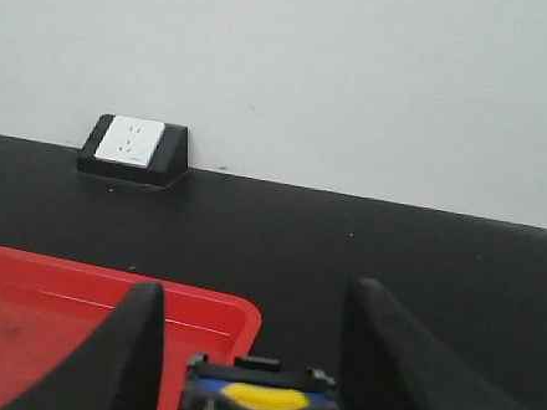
1. Less than 100 centimeters between the lens and pixel 331,362?
Yes
2. Depth check: which is nearer the camera, pixel 147,160 or pixel 352,247?
Pretty sure it's pixel 352,247.
3. How much more depth does pixel 392,245 have than pixel 443,321? [cm]
14.0 centimeters, approximately.
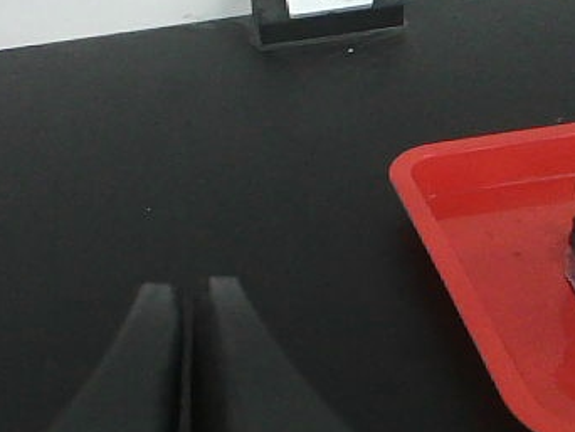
4. Less than 100 centimeters between the lens and pixel 10,333?
Yes
5. Depth check: which is nearer the camera, pixel 567,382 or pixel 170,226?
Pretty sure it's pixel 567,382.
6. How much more depth does pixel 347,187 have than pixel 474,360? [cm]
14.1 centimeters, approximately.
